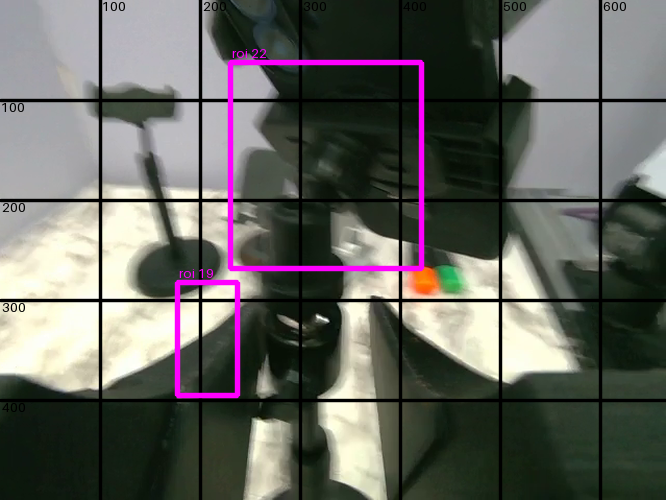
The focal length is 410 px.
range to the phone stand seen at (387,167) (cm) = 13.2
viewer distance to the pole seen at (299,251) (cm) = 11.1
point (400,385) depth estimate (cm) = 7.2
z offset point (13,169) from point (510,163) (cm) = 47.5
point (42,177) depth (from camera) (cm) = 64.2
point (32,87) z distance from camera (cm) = 61.3
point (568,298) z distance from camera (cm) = 46.8
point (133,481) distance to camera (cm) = 5.4
